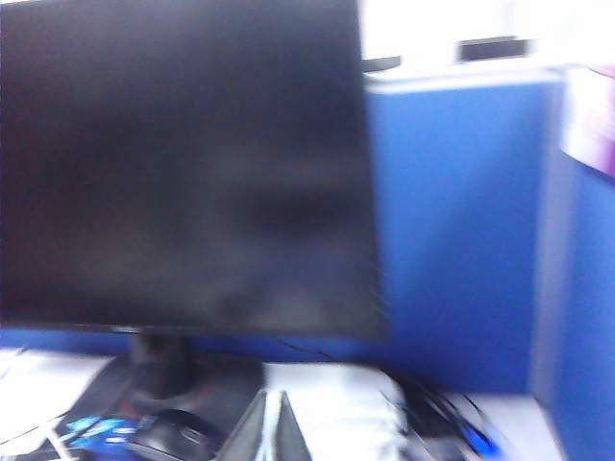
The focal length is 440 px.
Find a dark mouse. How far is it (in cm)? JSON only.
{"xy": [169, 434], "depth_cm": 49.8}
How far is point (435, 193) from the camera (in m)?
0.551
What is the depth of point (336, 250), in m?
0.436
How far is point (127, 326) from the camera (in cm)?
52.9
